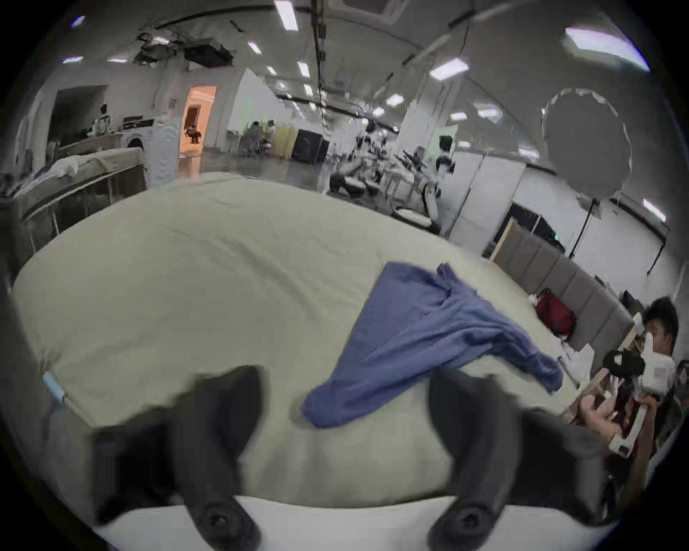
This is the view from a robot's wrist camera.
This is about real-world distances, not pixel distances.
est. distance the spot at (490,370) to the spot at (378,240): 51.9 centimeters
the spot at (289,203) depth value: 73.4 centimeters
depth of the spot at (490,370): 30.8 centimeters
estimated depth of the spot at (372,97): 601.0 centimeters
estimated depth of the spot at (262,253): 38.7 centimeters
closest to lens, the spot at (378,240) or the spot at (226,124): the spot at (378,240)
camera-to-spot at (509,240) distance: 116.0 centimeters
